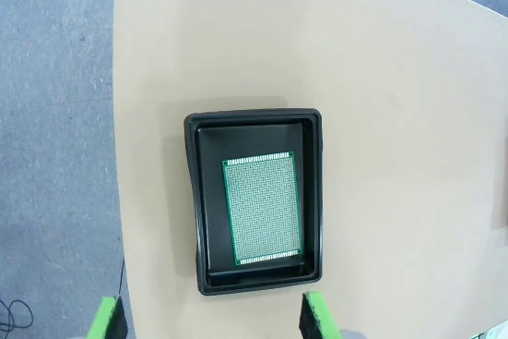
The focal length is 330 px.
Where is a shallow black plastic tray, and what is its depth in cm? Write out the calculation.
Position in the image: (218, 138)
Edges: (251, 110), (265, 289)
Size in pixels = √((265 − 251)² + (289 − 110)²) = 180 px
True size ≈ 18.9 cm
Depth = focal length × true size / size in pixels = 330 × 18.9 / 180 = 34.6 cm
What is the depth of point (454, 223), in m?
0.401
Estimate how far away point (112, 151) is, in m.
1.178
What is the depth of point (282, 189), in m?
0.360
